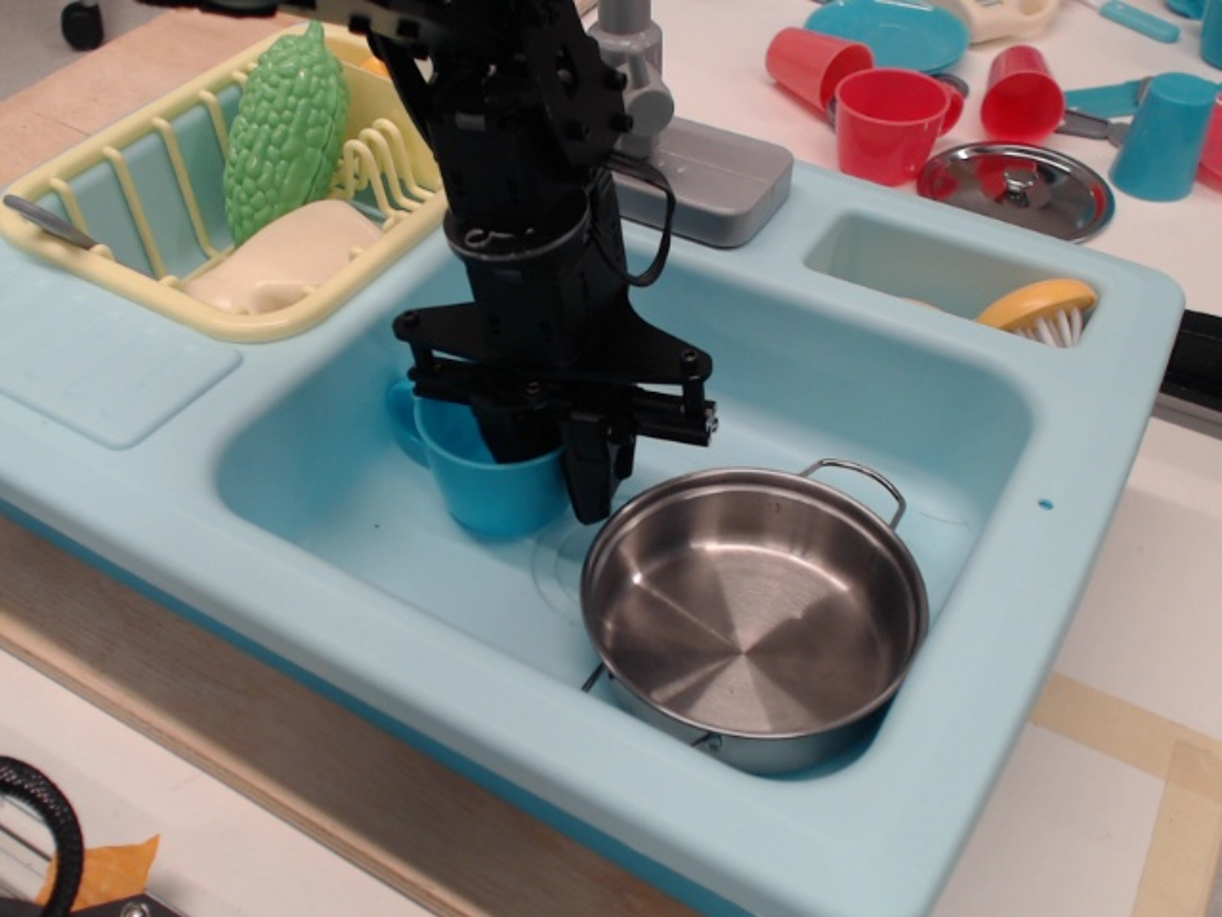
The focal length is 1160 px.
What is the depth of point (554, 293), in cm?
31.7
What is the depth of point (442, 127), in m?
0.290
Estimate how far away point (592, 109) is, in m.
0.297
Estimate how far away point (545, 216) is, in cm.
30.1
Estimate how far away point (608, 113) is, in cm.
30.6
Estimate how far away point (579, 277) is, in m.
0.328
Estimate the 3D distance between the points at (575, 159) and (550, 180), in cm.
1.0
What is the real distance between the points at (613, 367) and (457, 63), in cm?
9.2
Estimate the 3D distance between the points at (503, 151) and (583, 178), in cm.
2.3
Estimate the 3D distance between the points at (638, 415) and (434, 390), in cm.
7.2
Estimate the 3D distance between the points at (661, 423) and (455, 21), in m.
0.138
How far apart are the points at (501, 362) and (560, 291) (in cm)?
3.5
